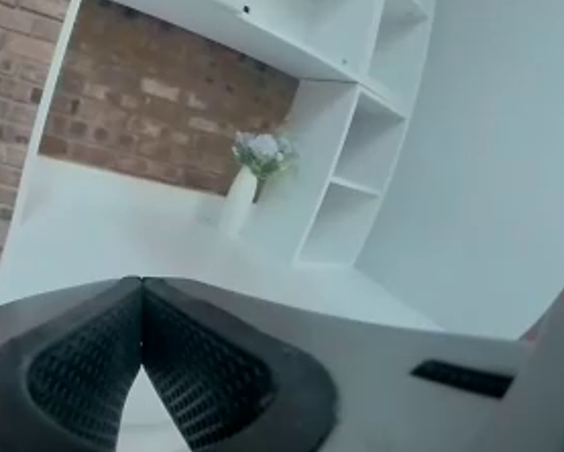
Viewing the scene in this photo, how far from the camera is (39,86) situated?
1.718 ft

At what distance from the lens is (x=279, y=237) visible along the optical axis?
0.946 metres

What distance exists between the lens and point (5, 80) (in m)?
0.460

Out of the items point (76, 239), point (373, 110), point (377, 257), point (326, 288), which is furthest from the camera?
point (377, 257)

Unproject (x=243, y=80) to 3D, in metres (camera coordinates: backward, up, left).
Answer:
(-0.889, 0.439, 0.094)

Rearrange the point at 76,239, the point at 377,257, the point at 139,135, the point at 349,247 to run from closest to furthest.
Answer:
the point at 76,239
the point at 139,135
the point at 349,247
the point at 377,257

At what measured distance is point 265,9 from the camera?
76.0cm

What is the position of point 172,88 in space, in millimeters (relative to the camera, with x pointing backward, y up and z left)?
(-753, 372, 282)

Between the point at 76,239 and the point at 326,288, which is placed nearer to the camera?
the point at 76,239

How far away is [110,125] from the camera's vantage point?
0.689 m

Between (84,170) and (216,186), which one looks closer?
(84,170)

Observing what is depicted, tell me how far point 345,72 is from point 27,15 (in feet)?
2.650

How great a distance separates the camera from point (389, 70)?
3.314ft

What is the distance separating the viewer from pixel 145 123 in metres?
0.749

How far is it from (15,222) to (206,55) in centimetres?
67.5

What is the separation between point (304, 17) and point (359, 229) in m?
0.689

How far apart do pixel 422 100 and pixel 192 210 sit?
88.8cm

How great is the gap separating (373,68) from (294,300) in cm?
80.5

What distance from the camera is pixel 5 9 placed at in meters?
0.378

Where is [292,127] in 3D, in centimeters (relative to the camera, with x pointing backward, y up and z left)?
(-94.3, 29.1, -4.2)

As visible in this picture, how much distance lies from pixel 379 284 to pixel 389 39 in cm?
78.9

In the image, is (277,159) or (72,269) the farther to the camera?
(277,159)

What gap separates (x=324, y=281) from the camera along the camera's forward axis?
0.910 meters
